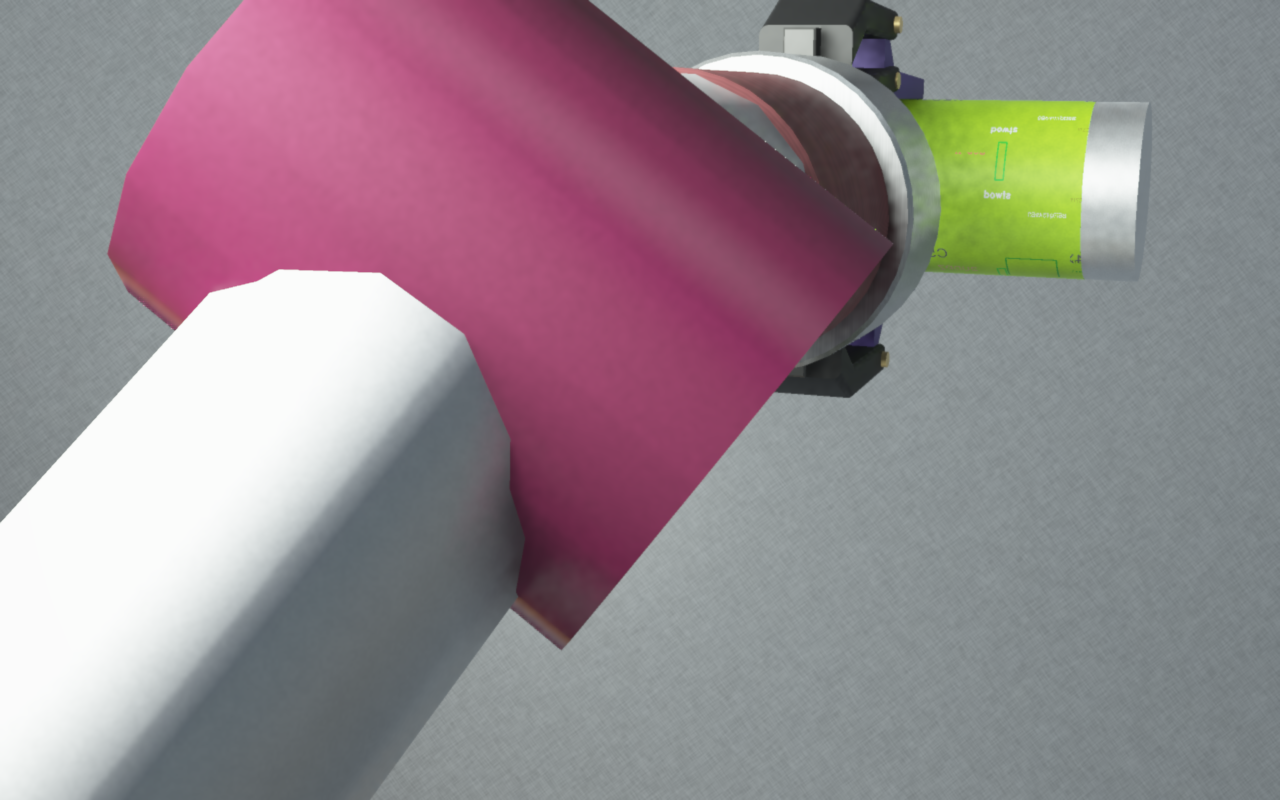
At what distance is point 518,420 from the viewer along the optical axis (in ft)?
0.72

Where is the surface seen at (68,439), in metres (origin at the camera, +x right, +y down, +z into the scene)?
(-0.507, 0.035, 1.448)

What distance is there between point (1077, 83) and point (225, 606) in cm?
138.6

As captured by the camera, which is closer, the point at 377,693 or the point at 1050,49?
the point at 377,693

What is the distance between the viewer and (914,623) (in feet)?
4.70

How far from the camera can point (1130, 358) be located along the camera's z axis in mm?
1453

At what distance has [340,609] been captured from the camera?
20.5 cm

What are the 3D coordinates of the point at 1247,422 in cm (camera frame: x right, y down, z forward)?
(53.9, 2.0, 144.8)

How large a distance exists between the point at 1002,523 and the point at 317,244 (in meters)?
1.28

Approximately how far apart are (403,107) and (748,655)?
1.25 meters

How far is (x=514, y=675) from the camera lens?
1.43 metres

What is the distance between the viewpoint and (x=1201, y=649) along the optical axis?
4.696 feet

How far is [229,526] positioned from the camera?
0.20 metres

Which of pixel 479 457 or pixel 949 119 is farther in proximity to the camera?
pixel 949 119

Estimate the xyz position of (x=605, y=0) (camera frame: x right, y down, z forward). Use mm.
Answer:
(-31, -362, 1480)

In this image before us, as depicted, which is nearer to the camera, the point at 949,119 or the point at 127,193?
the point at 127,193

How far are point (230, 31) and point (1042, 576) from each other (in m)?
1.30

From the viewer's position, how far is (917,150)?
14.92 inches

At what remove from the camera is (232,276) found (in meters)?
0.23

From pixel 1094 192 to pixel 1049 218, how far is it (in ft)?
0.05

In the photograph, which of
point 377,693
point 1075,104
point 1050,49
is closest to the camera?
point 377,693

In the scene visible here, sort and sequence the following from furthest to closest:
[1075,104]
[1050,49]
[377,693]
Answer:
1. [1050,49]
2. [1075,104]
3. [377,693]

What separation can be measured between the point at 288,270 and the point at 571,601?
0.06 m
